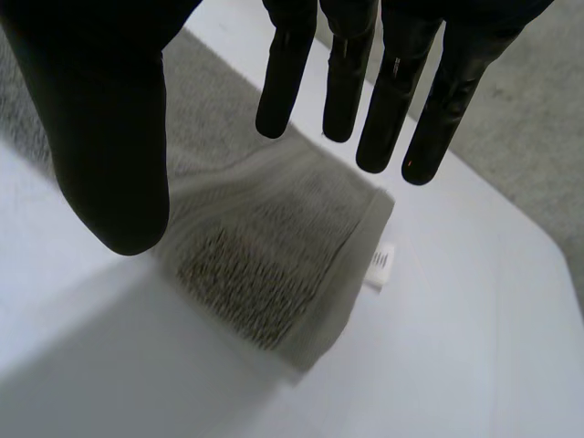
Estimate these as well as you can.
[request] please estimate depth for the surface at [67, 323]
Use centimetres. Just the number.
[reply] 14.2
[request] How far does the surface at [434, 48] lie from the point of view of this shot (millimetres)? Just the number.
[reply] 551
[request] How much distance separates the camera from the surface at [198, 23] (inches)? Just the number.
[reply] 15.5
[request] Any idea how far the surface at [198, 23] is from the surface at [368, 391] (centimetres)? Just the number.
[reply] 39.3
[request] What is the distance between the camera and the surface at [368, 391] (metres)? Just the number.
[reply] 0.196
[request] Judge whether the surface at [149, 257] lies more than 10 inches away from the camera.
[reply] Nope
